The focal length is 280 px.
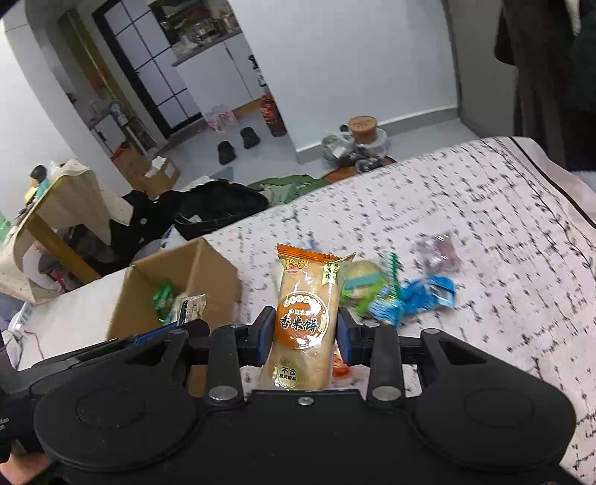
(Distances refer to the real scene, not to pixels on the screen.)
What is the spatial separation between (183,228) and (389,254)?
0.912 meters

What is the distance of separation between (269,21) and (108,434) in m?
1.276

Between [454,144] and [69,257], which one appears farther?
[454,144]

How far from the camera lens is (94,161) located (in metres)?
1.267

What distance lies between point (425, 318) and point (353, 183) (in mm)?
244

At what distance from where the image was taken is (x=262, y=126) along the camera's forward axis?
188.8cm

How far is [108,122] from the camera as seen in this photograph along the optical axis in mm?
2031

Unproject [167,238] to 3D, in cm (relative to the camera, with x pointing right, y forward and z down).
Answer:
(-64.0, 117.3, -3.7)

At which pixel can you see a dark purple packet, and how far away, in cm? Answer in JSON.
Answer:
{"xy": [434, 250], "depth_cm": 27.7}

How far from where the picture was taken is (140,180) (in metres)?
1.645

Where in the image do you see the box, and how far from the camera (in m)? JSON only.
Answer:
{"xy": [209, 276], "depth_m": 0.312}

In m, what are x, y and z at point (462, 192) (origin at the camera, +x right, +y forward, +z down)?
(0.214, 0.334, -0.074)

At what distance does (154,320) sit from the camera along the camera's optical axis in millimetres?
375

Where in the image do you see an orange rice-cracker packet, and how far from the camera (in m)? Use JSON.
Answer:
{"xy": [306, 313], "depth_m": 0.131}

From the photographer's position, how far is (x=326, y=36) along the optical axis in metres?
0.938

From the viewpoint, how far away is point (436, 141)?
118.1cm

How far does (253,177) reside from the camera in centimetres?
147.4

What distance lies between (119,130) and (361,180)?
2.878 metres

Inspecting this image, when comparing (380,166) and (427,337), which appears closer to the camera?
(427,337)

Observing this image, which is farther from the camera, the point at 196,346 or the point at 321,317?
the point at 321,317
